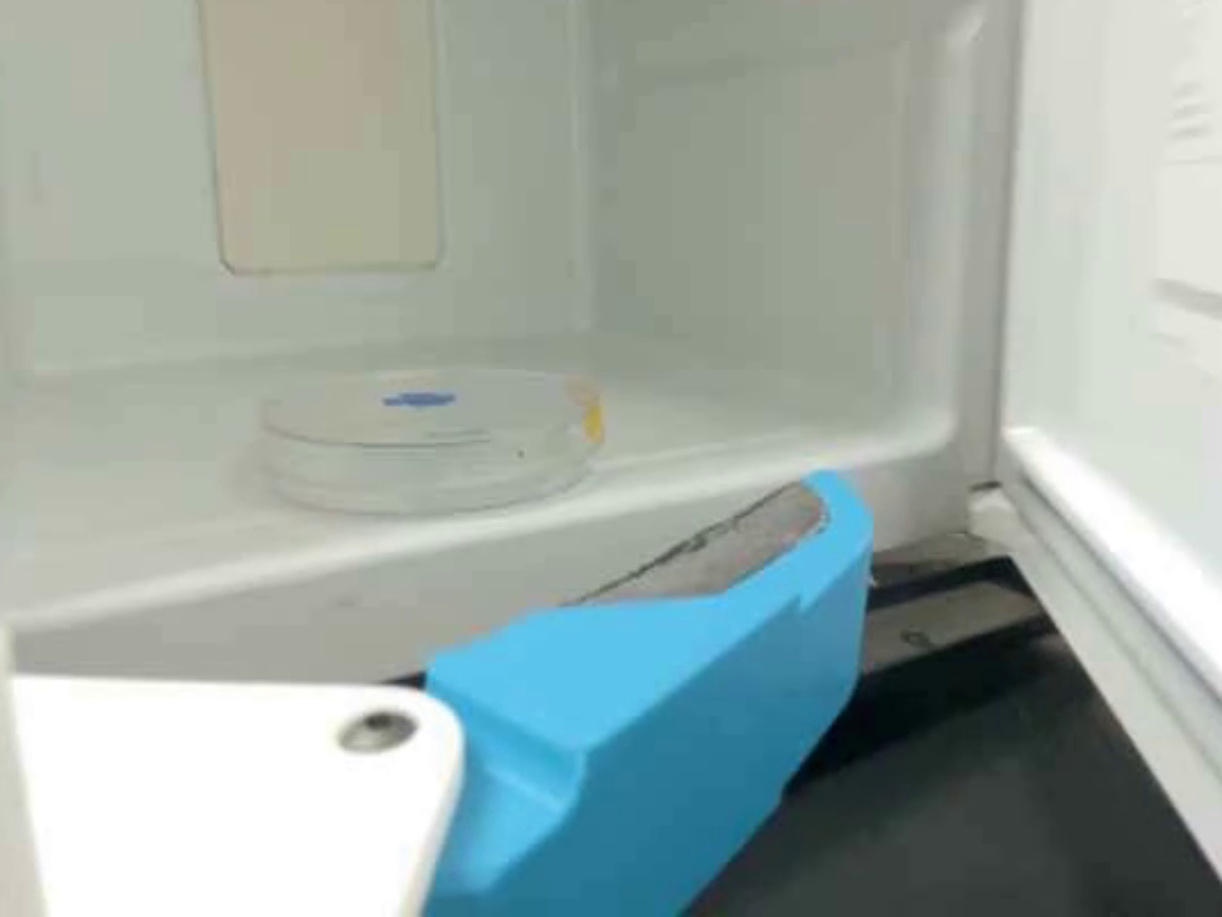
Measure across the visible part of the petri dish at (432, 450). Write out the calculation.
True size ≈ 10.7 cm
Edge pixels: (263, 448), (602, 437)
Size in pixels = √((602 - 263)² + (448 - 437)²) = 339 px
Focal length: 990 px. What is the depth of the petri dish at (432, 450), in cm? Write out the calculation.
Distance from the camera = focal length × true size / size in pixels = 990 × 10.7 / 339 = 31.2 cm
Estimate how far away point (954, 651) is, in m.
0.285
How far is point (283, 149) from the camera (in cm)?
45.7
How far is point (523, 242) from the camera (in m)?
0.528
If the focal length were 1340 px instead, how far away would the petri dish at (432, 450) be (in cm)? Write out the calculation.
Distance from the camera = focal length × true size / size in pixels = 1340 × 10.7 / 339 = 42.3 cm
